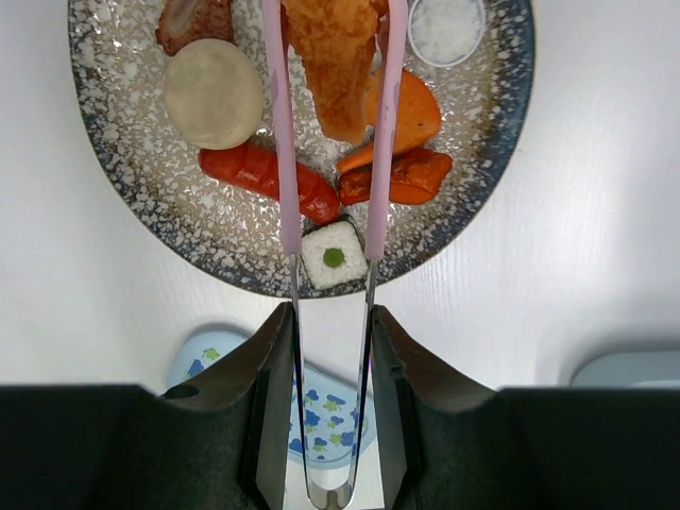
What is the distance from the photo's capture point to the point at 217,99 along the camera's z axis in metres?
0.223

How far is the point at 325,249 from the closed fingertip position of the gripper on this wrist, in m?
0.128

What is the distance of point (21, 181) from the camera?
0.934ft

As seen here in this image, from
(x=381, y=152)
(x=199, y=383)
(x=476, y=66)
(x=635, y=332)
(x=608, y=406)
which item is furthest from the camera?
(x=635, y=332)

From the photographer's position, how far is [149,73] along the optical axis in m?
0.252

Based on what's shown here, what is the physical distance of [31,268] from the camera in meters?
0.312

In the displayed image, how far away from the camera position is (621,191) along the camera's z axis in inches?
11.39

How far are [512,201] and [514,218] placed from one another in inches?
0.51

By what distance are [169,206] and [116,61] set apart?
0.092 m

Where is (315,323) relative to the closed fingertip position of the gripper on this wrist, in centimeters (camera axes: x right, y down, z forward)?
(-1.9, 3.2, 18.3)

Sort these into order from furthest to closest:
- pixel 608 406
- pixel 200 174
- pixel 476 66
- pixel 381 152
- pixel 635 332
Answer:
pixel 635 332 > pixel 200 174 > pixel 476 66 > pixel 381 152 > pixel 608 406

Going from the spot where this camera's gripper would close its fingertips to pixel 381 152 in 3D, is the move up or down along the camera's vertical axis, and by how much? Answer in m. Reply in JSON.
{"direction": "up", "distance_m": 0.051}

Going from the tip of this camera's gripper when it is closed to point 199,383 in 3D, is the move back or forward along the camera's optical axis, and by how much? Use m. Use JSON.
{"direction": "back", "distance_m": 0.073}

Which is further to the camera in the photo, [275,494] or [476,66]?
[476,66]

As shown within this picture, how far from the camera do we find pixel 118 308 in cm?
32.6

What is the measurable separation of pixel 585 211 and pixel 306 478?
1.098 feet

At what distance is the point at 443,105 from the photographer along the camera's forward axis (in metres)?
0.261

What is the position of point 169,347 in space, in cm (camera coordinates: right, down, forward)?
(-14.3, 7.4, 34.2)

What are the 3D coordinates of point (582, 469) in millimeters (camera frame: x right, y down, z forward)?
(18, 16, 31)

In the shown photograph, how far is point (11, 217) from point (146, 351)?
0.139 metres

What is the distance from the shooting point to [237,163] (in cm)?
25.0

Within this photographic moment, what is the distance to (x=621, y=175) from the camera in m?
0.285

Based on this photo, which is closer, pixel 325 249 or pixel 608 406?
pixel 608 406

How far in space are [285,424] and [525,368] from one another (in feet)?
1.024

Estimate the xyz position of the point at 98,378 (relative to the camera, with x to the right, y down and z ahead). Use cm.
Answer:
(-21.1, 10.4, 35.5)

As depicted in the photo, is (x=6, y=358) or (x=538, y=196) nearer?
(x=538, y=196)

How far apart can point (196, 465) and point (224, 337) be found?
29.5cm
